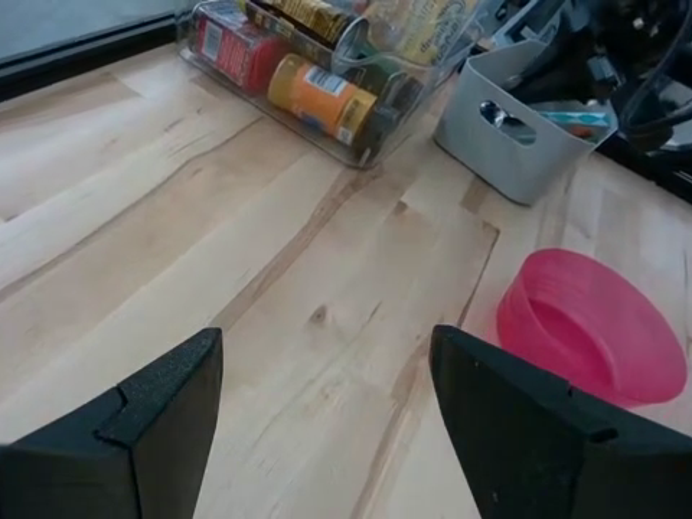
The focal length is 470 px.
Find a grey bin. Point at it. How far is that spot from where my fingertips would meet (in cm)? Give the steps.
Where the fingertips would meet: at (330, 346), depth ≈ 11.0 cm
Grey bin: at (518, 166), depth ≈ 42.7 cm
Ahead = object depth − fingertip depth = 42.7 − 11.0 = 31.7 cm
Right of the fingertips ≈ 20.2 cm
Down from the fingertips ≈ -10.9 cm
Distance = √(ahead² + right² + down²) = √(31.7² + 20.2² + (-10.9)²) = 39.1 cm
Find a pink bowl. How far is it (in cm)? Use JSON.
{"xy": [581, 325], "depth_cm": 36.0}
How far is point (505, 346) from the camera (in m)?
0.324
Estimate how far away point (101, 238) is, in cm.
28.8
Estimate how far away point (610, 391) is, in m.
0.293
